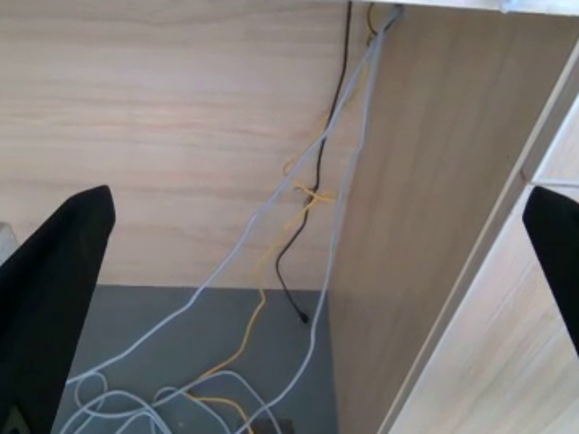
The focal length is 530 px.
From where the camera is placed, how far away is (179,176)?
1.086 metres

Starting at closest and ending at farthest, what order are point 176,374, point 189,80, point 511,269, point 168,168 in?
point 511,269 < point 189,80 < point 168,168 < point 176,374

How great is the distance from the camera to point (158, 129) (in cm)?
100.3

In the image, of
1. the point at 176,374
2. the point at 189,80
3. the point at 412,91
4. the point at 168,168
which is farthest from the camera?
the point at 176,374

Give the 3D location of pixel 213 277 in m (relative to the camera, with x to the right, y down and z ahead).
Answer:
(-0.177, 0.148, 1.317)

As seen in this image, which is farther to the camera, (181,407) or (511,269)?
(181,407)

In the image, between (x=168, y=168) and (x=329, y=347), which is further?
(x=329, y=347)

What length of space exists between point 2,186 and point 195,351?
1.768 ft

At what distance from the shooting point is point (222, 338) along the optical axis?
124.9 cm

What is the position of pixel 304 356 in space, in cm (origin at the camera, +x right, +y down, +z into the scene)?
(4.0, 31.9, 123.0)

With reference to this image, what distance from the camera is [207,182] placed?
43.32 inches

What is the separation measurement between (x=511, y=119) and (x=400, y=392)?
0.407 meters

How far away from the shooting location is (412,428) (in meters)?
0.738

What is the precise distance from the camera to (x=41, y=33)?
870 mm

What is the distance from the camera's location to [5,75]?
92.3 centimetres

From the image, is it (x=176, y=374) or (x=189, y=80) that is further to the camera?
(x=176, y=374)

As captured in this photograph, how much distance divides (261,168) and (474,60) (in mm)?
584

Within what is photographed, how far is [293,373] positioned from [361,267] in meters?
0.373

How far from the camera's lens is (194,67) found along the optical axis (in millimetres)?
914

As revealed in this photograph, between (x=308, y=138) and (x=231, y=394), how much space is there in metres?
0.572

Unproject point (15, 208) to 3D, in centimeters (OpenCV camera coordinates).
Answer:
(-57.6, -1.6, 114.9)

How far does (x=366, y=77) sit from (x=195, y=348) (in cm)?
71.2

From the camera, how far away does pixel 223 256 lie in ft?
4.141
